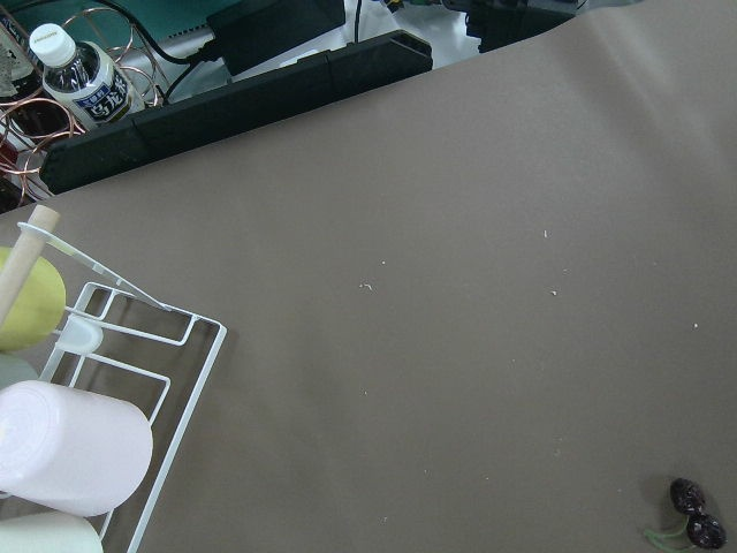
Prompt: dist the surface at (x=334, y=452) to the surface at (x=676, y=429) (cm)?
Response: 27.1 cm.

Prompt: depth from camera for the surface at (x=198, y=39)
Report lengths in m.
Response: 0.651 m.

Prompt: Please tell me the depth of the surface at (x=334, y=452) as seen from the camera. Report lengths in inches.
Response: 16.8 in.

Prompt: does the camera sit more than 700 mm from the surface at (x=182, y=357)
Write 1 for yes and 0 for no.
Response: 0

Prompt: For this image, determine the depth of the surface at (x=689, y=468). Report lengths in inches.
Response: 16.2 in.

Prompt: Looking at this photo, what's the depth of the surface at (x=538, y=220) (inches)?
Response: 19.1 in.

